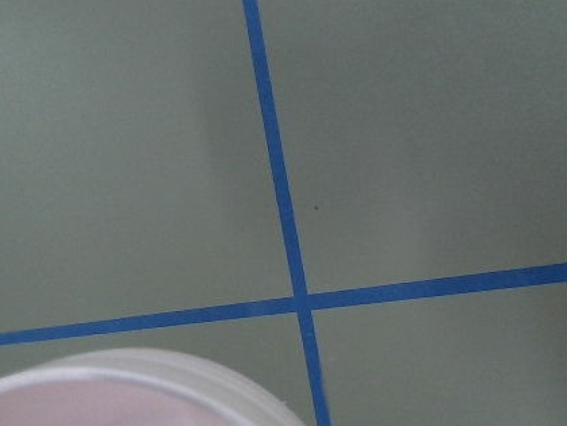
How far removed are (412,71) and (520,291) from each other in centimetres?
13.6

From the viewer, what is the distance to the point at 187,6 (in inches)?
16.34

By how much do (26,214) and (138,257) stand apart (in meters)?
0.110

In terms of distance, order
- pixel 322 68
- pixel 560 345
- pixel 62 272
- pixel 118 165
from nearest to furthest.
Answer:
pixel 560 345
pixel 322 68
pixel 118 165
pixel 62 272

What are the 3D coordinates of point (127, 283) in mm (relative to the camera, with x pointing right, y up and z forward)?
(-112, -51, 450)

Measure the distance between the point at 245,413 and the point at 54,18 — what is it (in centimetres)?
39.0

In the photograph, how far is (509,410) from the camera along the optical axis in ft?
1.113

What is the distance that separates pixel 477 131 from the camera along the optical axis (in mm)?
340

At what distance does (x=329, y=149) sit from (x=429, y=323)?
0.119m

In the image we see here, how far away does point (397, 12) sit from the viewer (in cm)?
35.6

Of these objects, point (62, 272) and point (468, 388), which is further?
point (62, 272)

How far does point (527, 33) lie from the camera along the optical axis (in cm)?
32.6

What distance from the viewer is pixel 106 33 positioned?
17.50 inches

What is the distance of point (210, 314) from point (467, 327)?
6.72 inches

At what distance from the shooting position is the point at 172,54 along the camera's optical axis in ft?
1.386

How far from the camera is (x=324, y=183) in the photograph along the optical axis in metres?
0.380

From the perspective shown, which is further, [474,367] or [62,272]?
[62,272]

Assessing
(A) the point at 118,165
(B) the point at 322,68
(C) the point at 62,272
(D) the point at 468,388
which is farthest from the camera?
(C) the point at 62,272

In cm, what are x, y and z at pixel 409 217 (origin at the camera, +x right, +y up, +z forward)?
(7.3, -0.2, 35.8)

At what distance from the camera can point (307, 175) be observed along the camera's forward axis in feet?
1.262

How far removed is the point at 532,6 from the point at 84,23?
0.978 feet

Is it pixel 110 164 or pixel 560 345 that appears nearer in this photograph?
pixel 560 345

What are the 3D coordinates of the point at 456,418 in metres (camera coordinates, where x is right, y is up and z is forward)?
(0.100, -0.119, 0.352)
